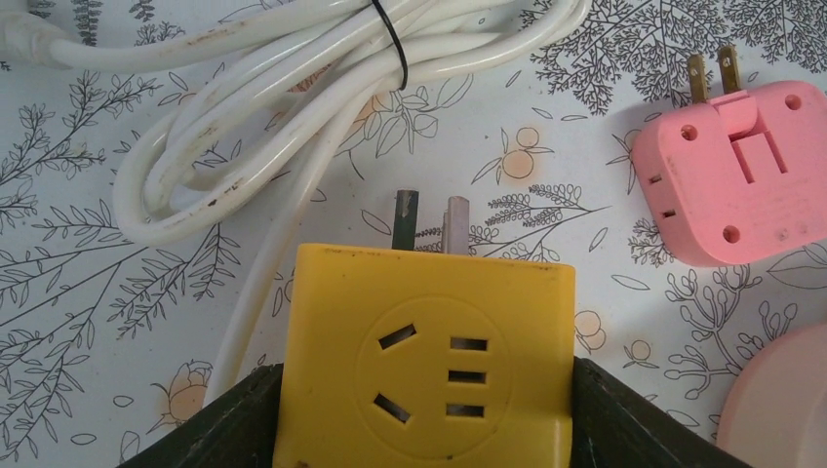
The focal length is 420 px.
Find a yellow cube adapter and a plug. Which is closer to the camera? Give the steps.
Yellow cube adapter: pixel (429, 360), depth ≈ 8.2 cm
Plug: pixel (728, 155), depth ≈ 13.9 cm
Comparison: 8.2 < 13.9
Closer: yellow cube adapter
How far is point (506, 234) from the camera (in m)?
0.148
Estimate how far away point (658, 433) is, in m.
0.061
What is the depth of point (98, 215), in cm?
14.3
